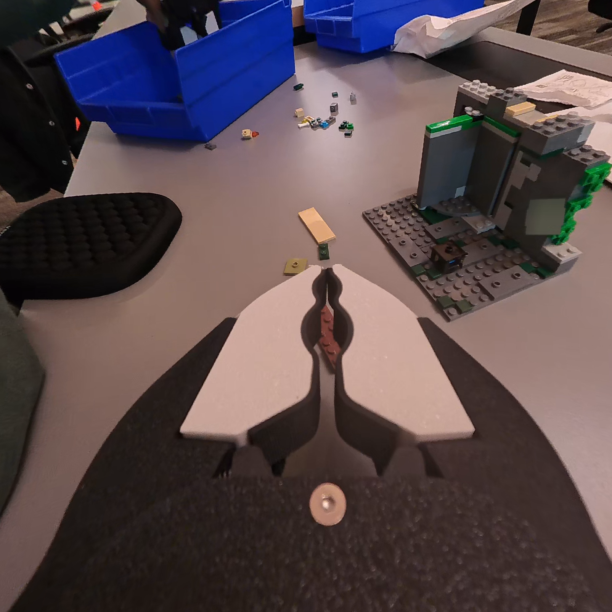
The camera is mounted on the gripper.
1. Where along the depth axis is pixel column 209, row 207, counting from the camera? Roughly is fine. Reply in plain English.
Pixel column 209, row 207 sits 0.32 m from the camera.
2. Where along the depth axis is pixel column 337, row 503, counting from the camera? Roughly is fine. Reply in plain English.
Pixel column 337, row 503 sits 0.05 m from the camera.
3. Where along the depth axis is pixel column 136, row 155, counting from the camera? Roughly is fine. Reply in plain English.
Pixel column 136, row 155 sits 0.42 m from the camera.
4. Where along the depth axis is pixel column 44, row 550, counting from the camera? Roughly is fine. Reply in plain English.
Pixel column 44, row 550 sits 0.16 m from the camera.
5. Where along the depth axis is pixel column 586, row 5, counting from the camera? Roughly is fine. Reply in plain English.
Pixel column 586, row 5 sits 2.70 m from the camera.
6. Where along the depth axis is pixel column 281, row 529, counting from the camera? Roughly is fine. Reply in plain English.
Pixel column 281, row 529 sits 0.05 m from the camera.
